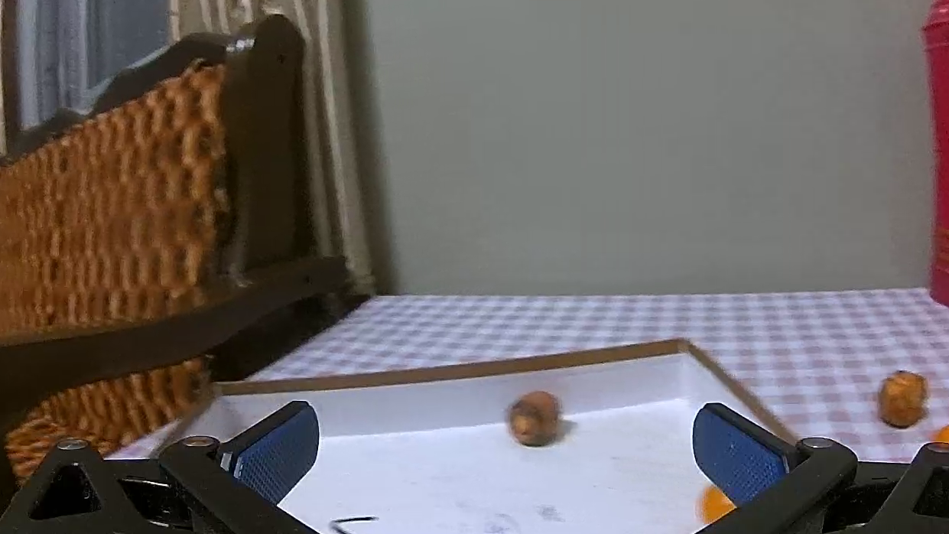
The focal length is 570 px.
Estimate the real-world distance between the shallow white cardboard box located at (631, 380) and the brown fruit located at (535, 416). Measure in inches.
3.0 inches
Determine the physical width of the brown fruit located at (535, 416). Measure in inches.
1.3 inches
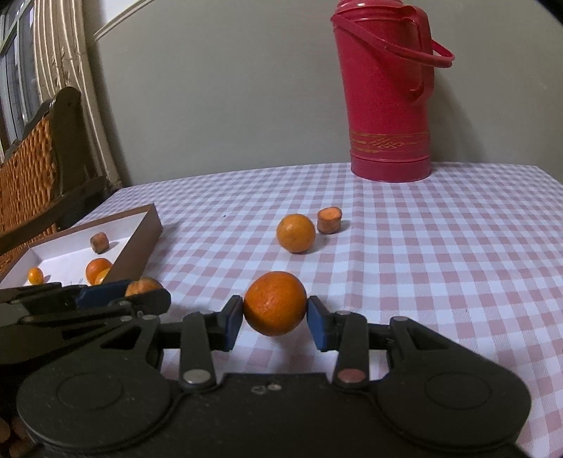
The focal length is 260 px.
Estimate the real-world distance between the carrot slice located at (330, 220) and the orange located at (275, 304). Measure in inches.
6.5 inches
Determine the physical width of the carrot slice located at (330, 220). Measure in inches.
1.0 inches
